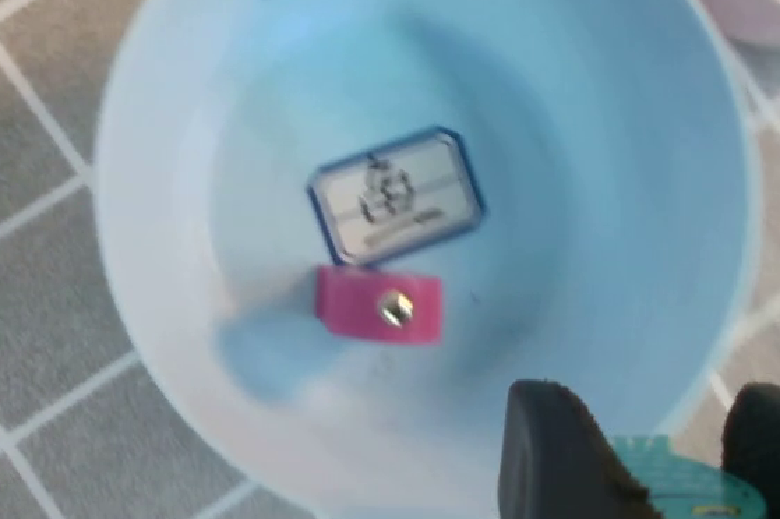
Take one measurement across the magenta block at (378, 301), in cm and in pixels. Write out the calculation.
True size: about 1.2 cm
Opposite edges: (374, 339), (382, 272)
Apparent size = sqrt((382 - 374)^2 + (339 - 272)^2) = 67 px
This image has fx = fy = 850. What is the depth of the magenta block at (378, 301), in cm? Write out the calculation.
Depth = focal length * true size / apparent size = 850 * 1.2 / 67 = 15.2 cm
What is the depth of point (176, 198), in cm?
17.8
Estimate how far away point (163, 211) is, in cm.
17.0
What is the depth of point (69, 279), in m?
0.19
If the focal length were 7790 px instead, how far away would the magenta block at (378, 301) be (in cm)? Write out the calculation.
Depth = focal length * true size / apparent size = 7790 * 1.2 / 67 = 139.5 cm
